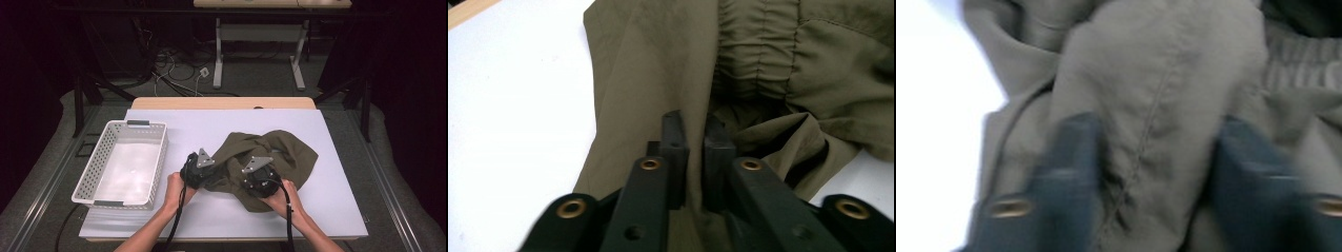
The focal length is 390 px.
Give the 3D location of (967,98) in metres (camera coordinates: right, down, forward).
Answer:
(-0.064, -0.012, 0.165)

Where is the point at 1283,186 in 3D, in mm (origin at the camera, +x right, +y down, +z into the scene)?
(30, 11, 71)

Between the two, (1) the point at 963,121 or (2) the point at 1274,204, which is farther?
(1) the point at 963,121

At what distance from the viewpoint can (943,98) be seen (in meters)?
0.16

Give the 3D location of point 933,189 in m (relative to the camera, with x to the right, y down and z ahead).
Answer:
(-0.072, 0.025, 0.151)

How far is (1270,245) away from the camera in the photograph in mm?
71

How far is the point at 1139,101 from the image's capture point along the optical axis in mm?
95

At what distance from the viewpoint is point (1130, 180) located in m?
0.09

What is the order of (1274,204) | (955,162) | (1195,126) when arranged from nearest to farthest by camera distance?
(1274,204), (1195,126), (955,162)

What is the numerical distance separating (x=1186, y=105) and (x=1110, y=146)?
0.02m

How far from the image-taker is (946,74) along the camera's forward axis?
167 mm

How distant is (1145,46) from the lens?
0.10m

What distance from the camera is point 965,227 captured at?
148mm

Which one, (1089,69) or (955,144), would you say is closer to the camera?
(1089,69)

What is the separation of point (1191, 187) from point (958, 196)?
0.332ft

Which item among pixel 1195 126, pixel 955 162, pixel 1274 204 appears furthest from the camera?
pixel 955 162

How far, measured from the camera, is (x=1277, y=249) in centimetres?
7.1

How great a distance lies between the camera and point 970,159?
0.16 m

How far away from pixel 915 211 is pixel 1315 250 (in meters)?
0.14

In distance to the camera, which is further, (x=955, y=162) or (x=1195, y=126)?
(x=955, y=162)

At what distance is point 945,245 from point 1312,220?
129 millimetres

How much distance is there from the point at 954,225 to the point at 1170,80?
0.341ft
